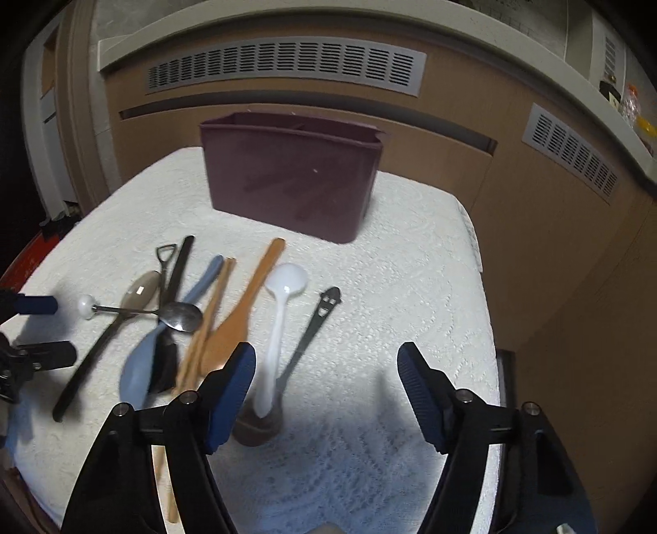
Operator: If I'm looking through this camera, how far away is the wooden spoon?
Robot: About 7.0 inches
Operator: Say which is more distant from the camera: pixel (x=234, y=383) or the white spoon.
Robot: The white spoon
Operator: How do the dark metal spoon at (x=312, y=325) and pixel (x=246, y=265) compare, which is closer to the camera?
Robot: The dark metal spoon at (x=312, y=325)
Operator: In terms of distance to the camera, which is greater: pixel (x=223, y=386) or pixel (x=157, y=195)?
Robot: Pixel (x=157, y=195)
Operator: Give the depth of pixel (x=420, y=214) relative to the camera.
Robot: About 12.4 inches
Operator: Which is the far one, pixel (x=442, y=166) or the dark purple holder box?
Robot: Pixel (x=442, y=166)
